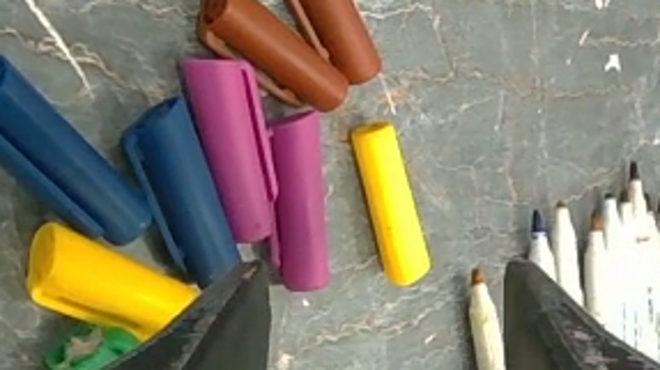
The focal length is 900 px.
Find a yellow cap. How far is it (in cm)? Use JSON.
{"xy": [375, 143], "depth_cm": 22.5}
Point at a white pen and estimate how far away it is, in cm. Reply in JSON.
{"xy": [484, 315], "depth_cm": 26.4}
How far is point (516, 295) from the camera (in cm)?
12.9
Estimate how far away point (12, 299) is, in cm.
16.6
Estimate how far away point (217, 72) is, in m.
0.186
